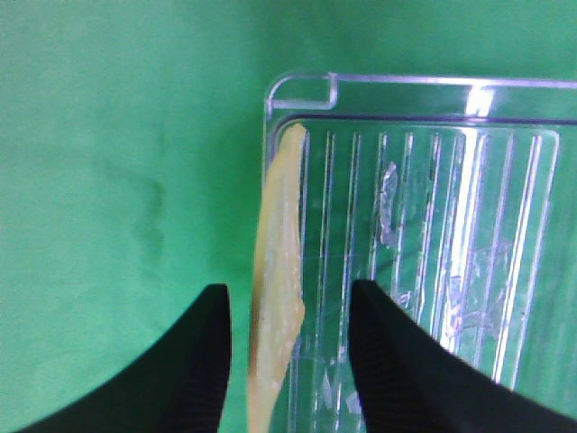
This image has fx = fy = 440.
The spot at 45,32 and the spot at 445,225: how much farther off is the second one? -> 1.2 inches
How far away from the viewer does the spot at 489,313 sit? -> 8.3 inches
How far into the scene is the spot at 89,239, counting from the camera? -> 7.5 inches
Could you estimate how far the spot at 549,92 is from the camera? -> 7.4 inches
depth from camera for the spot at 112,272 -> 7.7 inches
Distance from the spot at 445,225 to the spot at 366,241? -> 1.4 inches
